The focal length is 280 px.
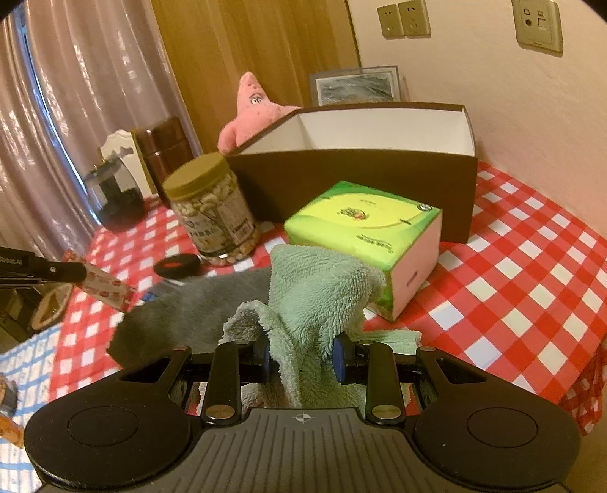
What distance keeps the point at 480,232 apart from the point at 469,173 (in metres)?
0.11

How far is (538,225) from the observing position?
0.970 feet

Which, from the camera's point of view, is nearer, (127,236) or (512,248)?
(512,248)

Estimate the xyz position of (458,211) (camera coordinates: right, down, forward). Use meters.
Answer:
(0.178, -0.058, 0.286)

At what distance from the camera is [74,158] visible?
112.6 cm

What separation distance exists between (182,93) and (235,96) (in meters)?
0.14

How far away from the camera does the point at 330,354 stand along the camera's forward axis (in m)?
0.11

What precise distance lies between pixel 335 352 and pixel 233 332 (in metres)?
0.05

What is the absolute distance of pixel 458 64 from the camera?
0.38 m

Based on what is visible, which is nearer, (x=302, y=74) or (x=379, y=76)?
(x=379, y=76)

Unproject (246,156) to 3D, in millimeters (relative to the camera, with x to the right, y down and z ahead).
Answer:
(-77, -145, 366)

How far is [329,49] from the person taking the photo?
2.033 feet

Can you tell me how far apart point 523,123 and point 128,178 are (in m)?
0.81

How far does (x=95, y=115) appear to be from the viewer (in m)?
1.05

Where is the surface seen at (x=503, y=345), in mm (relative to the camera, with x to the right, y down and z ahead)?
(186, 76, 206)

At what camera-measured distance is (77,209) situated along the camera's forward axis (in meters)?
1.27

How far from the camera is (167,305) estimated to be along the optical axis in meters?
0.30

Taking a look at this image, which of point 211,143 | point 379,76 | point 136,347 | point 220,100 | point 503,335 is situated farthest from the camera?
point 211,143

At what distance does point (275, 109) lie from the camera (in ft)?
1.85

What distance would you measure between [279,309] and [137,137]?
585mm

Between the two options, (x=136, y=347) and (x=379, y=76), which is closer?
(x=136, y=347)

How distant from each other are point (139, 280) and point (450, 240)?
1.537ft

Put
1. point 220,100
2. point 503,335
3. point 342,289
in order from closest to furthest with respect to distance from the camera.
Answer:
point 342,289 → point 503,335 → point 220,100
